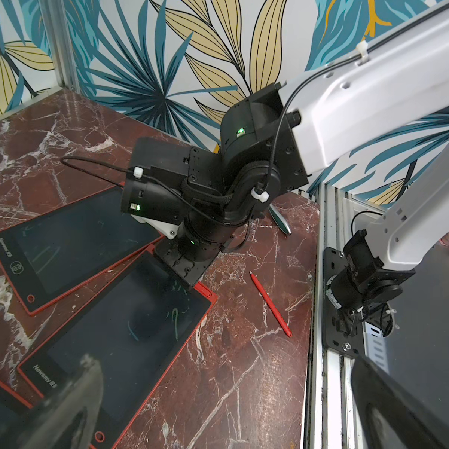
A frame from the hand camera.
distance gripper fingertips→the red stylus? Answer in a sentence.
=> From the end effector fingertips to the red stylus it is 35.6 cm.
